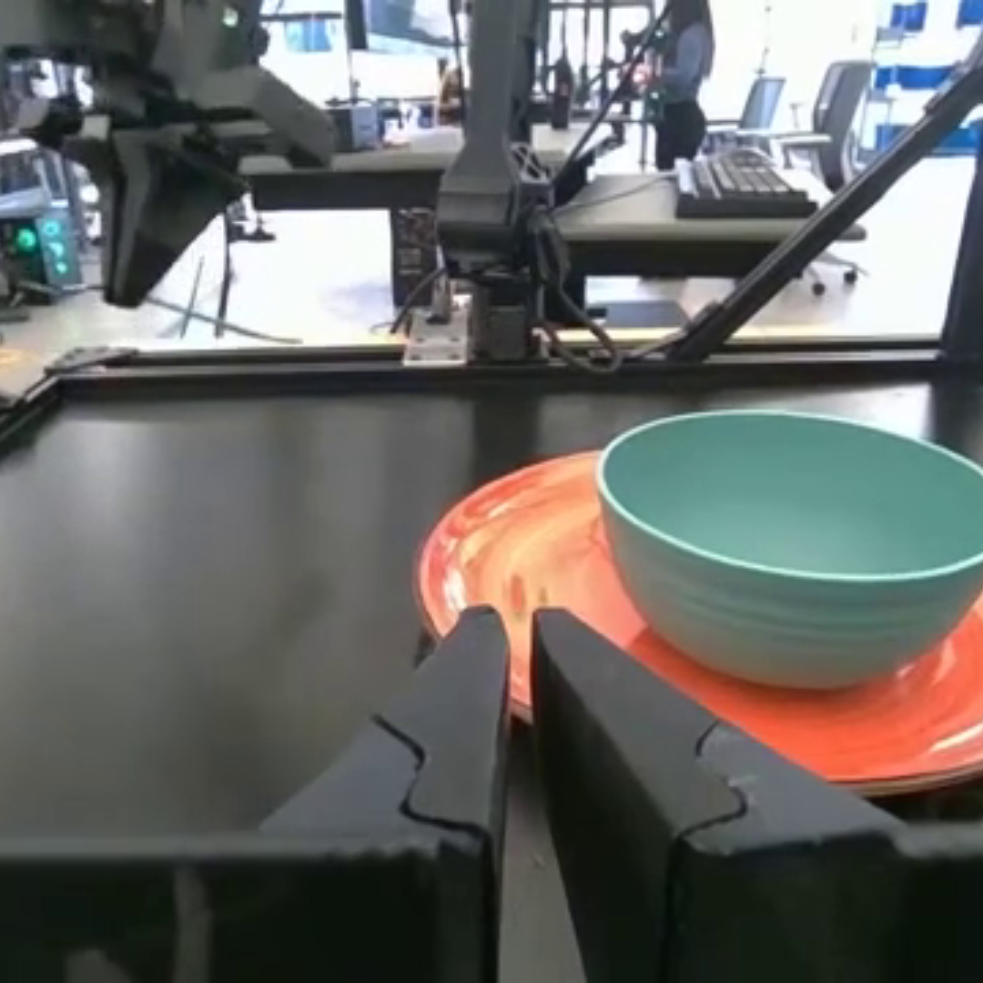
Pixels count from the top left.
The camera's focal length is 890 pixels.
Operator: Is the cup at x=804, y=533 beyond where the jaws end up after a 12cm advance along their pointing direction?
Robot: Yes
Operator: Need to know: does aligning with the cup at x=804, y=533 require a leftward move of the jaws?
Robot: No
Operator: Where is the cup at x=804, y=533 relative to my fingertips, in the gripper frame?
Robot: 14.9cm to the right, 9.2cm down and 26.5cm forward
